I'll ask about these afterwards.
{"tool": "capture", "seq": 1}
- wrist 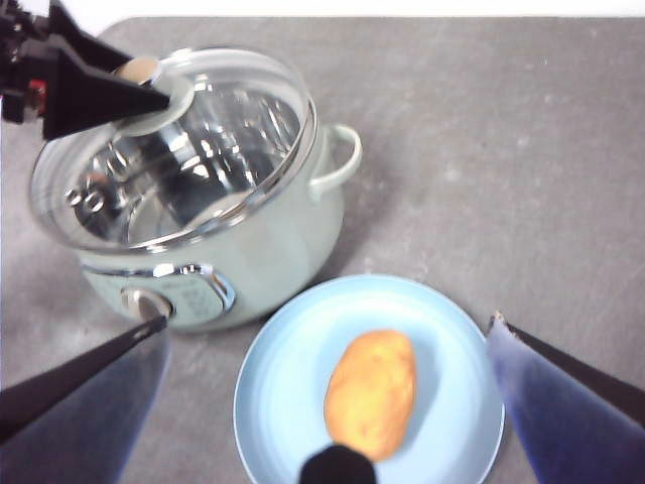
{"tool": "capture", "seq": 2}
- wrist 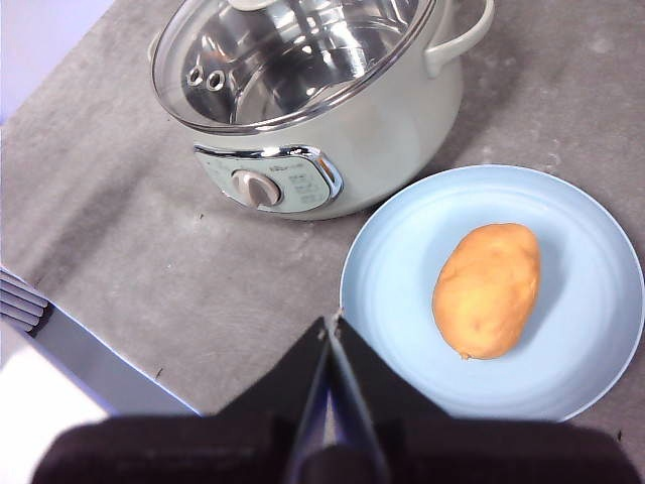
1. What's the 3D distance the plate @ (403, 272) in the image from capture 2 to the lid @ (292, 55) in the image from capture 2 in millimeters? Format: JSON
{"answer_mm": 257}
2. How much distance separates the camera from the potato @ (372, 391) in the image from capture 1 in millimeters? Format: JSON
{"answer_mm": 304}
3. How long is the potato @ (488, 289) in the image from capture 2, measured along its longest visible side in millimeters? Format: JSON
{"answer_mm": 94}
